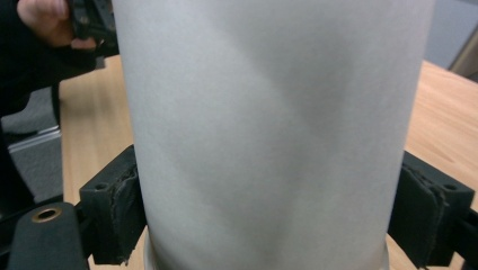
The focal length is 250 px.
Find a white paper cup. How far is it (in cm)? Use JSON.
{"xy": [271, 128], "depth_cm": 4.5}
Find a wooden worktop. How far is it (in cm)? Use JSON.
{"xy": [440, 118], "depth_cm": 33.2}
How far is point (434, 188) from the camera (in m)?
0.062
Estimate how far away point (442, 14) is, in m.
1.226
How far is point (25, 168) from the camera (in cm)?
108.0
